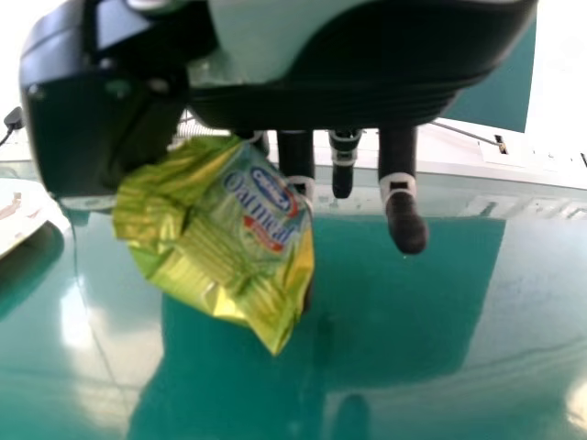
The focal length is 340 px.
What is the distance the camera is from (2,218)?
0.652 feet

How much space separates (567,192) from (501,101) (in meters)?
0.238

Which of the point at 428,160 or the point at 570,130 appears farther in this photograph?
the point at 570,130

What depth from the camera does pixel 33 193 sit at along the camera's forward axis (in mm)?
236

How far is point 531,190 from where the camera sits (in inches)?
20.97

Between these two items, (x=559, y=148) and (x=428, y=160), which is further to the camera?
(x=559, y=148)

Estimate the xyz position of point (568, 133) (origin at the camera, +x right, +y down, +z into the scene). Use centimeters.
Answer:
(65.3, -22.1, 72.7)

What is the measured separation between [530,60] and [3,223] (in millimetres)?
912

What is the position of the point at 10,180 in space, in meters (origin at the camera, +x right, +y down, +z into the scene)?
(-0.292, -0.038, 0.256)

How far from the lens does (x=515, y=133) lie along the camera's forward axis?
0.674 m

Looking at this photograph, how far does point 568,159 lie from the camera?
67.6cm

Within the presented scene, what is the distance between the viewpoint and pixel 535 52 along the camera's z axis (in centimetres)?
63.1

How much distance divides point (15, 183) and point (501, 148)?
0.765 metres

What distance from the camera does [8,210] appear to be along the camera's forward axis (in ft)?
0.705

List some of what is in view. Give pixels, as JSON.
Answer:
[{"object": "biscuit packet", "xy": [249, 229]}]

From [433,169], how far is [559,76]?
474 mm

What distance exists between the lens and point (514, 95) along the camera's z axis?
661mm
